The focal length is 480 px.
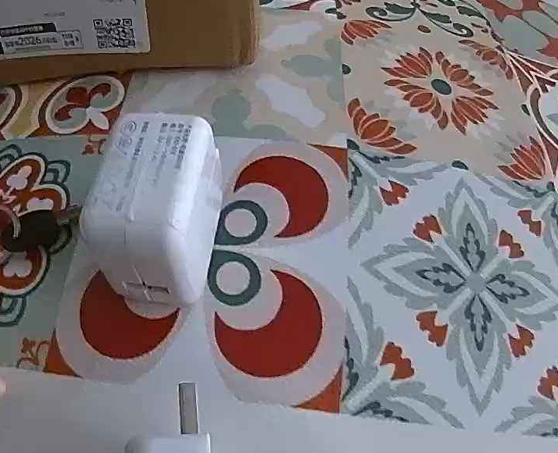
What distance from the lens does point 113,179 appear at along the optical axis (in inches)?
4.57

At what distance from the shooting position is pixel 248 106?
19.5 centimetres

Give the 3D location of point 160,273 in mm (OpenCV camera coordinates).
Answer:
(-31, 12, 123)

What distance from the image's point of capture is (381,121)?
19.4cm

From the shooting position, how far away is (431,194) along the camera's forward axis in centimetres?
17.6

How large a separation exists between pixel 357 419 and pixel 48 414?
94 mm

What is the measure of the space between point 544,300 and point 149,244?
0.448ft

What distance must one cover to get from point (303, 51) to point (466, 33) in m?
0.10

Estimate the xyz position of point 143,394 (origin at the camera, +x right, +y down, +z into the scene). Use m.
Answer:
(-0.039, 0.049, 0.131)

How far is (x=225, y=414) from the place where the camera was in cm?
12.9

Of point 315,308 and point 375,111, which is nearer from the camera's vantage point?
point 315,308

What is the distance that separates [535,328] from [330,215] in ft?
0.27

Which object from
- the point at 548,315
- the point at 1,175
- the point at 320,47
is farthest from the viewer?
the point at 320,47

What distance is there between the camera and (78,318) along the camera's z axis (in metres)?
0.14

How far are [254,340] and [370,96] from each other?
0.393 ft

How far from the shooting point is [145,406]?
0.422 ft

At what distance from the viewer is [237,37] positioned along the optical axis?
0.620 feet

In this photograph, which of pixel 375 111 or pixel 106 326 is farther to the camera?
pixel 375 111

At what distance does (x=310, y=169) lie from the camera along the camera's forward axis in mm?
178

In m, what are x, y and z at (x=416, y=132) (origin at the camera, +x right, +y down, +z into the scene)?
(0.057, -0.041, 0.193)

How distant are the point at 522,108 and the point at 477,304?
115 millimetres

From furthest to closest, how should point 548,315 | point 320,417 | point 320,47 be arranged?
1. point 320,47
2. point 548,315
3. point 320,417

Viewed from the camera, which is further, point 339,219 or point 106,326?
point 339,219
